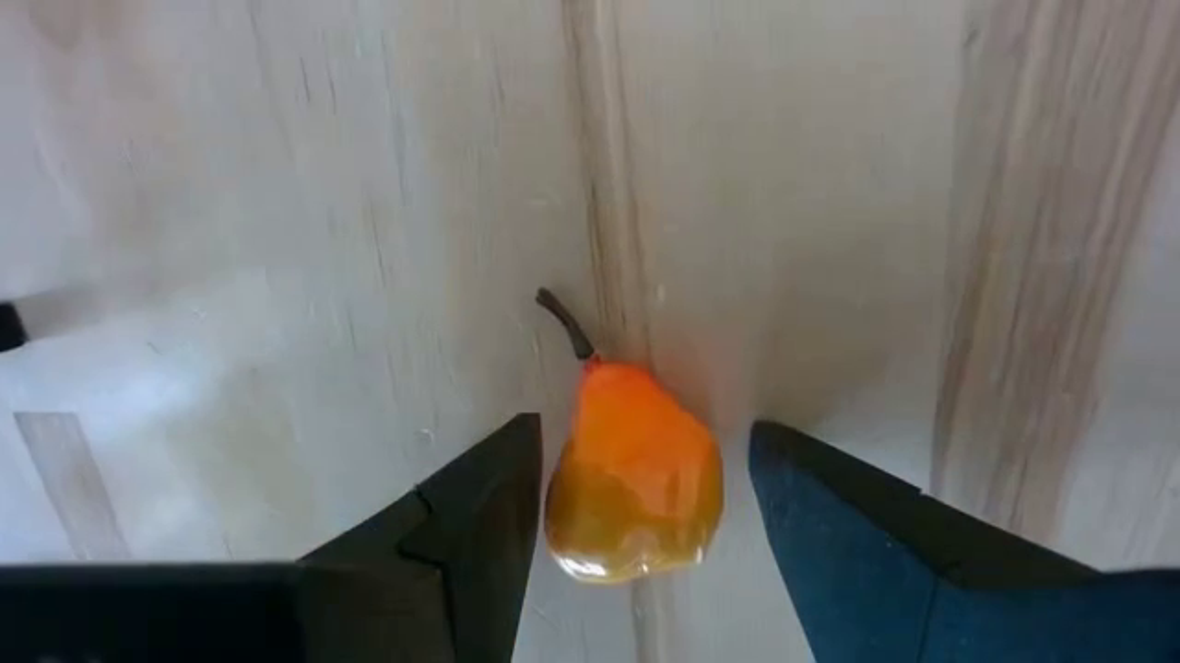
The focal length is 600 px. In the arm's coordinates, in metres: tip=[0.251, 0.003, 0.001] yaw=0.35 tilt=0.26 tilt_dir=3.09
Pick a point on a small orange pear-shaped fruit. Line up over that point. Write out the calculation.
Small orange pear-shaped fruit: at (633, 476)
Where the gripper would land: (650, 441)
Error right in the picture ≈ -0.001 m
Error up in the picture ≈ 0.000 m
Picture right, in the arm's axes = (cos(yaw), sin(yaw)) = (cos(0.35), sin(0.35)) = (0.939, 0.343)
Picture up, in the arm's axes = (-sin(yaw), cos(yaw)) = (-0.343, 0.939)
Move = error right × picture right + error up × picture up = -0.001 × (0.939, 0.343) + 0.000 × (-0.343, 0.939) = (-0.001, 0.000) m
Goal = tip + move = (0.251, 0.003) + (-0.001, 0.000) = (0.250, 0.003) m
Length of the move = √((-0.001)² + 0.000²) = 0.001 m
Lined up to begin with (within 0.02 m)? 0.001 < 0.02, so yes
